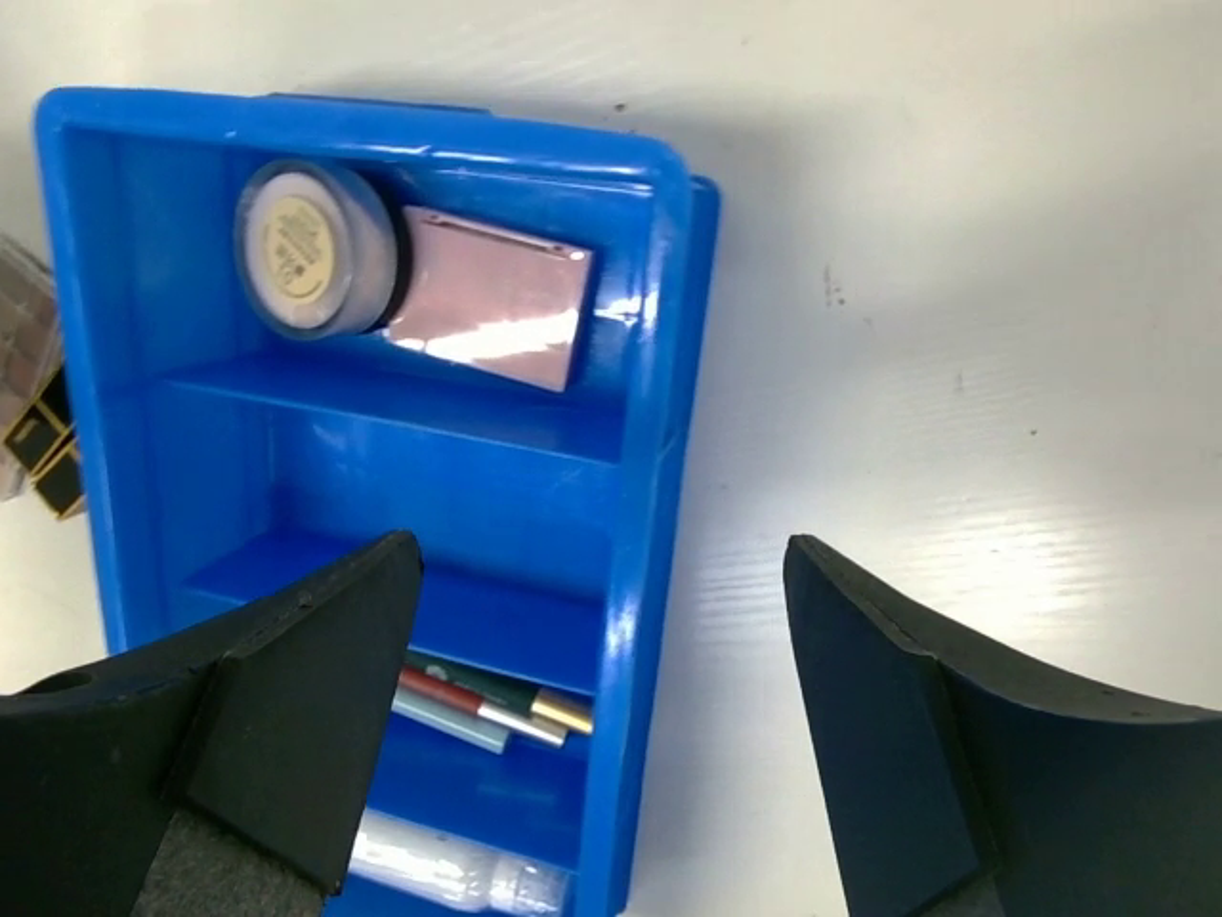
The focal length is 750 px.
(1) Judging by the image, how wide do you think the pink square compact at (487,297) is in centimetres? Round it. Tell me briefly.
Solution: The pink square compact at (487,297) measures 7 cm across.
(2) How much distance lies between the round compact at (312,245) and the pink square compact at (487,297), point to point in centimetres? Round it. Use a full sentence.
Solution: Between the round compact at (312,245) and the pink square compact at (487,297), the distance is 6 cm.
